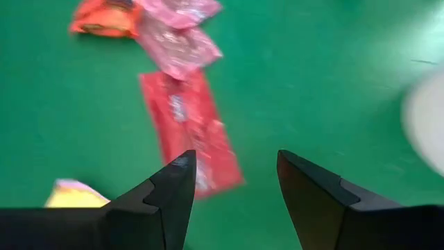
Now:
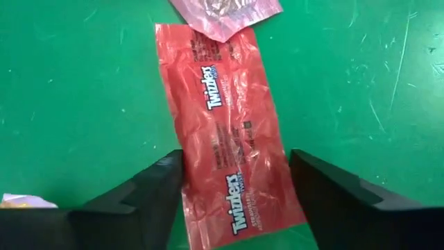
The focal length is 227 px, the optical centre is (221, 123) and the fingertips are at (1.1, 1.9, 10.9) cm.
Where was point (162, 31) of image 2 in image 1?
[144, 78]
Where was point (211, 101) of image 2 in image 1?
[178, 116]
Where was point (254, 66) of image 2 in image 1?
[204, 92]
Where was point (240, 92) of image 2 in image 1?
[196, 108]
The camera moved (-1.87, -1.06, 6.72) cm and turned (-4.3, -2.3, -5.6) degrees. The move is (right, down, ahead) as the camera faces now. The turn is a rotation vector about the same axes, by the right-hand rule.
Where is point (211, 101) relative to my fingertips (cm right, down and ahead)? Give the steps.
In image 1: (178, 116)
Lens distortion: small
Corrected for the turn = (178, 116) rotated by (4.3, 2.3, 5.6) degrees = (189, 95)
Disparity in x = 189 - 211 = -22 px
Pixels from centre = 189 - 221 = -32 px
Depth = (focal length * move right - pixels from centre * move ahead) / disparity = (227 * (-1.87) - (-32) * 6.72) / (-22) = (-424.49 - (-215.04)) / (-22) = -209.45 / (-22) = 9.5 cm
Right of the camera = (x - centre x) * depth / focal length = (211 - 221) * 9.5 / 227 = -0.4 cm
Down from the camera = (y - centre y) * depth / focal length = (101 - 123) * 9.5 / 227 = -0.9 cm
From the fingertips = (right, down, depth) - fingertips = (-0.4, -0.9, 9.5) - (1.1, 1.9, 10.9) = (-1.5, -2.8, -1.4) cm
Between the fingers? no
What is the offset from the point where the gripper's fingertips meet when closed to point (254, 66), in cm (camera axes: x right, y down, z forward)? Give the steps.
In image 1: (204, 92)
Lens distortion: small
Corrected for the turn = (204, 92) rotated by (4.3, 2.3, 5.6) degrees = (217, 73)
Disparity in x = 217 - 254 = -37 px
Pixels from centre = 217 - 221 = -4 px
Depth = (focal length * move right - pixels from centre * move ahead) / disparity = (227 * (-1.87) - (-4) * 6.72) / (-37) = (-424.49 - (-26.88)) / (-37) = -397.61 / (-37) = 10.7 cm
Right of the camera = (x - centre x) * depth / focal length = (254 - 221) * 10.7 / 227 = 1.6 cm
Down from the camera = (y - centre y) * depth / focal length = (66 - 123) * 10.7 / 227 = -2.7 cm
From the fingertips = (right, down, depth) - fingertips = (1.6, -2.7, 10.7) - (1.1, 1.9, 10.9) = (0.5, -4.6, -0.2) cm
Between the fingers? no
